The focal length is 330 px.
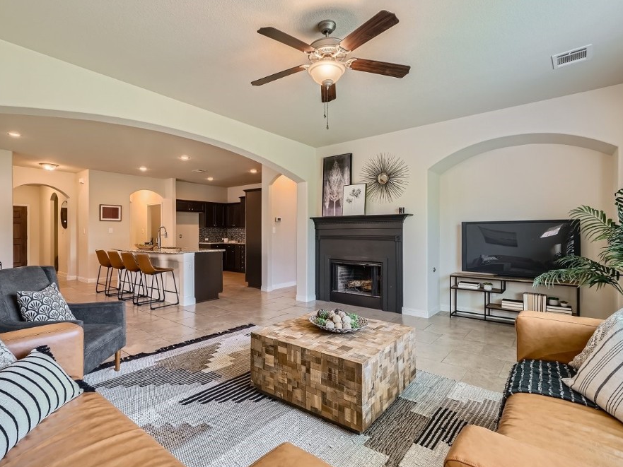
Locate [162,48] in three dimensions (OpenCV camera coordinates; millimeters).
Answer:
(-1179, -1459, 2497)

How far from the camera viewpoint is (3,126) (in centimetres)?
416

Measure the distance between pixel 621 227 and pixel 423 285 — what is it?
222 centimetres

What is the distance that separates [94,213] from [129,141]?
10.6 ft

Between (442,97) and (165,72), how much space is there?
2811 millimetres

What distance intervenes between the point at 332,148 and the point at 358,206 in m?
1.15

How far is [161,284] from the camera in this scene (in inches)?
212

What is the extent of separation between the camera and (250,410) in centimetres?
210

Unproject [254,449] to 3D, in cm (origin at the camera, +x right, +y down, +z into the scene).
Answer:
(-31, 114, 172)

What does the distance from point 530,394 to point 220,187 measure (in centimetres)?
959

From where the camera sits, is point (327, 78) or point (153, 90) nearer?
point (327, 78)

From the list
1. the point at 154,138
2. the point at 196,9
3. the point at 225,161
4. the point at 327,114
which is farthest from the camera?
the point at 225,161

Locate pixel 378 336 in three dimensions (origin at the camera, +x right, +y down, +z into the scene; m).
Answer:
(0.44, 0.70, 2.28)

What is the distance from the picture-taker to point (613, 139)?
3540 millimetres

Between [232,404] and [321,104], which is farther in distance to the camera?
[321,104]

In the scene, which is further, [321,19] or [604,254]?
[604,254]

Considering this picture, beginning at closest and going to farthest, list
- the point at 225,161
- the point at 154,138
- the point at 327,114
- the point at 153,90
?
the point at 153,90 < the point at 327,114 < the point at 154,138 < the point at 225,161

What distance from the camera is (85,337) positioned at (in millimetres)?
2222

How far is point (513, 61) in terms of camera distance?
9.54ft

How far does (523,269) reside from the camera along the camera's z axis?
4315 millimetres

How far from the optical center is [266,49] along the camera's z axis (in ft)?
8.42

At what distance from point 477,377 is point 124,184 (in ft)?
26.8

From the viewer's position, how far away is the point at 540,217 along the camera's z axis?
14.2 ft
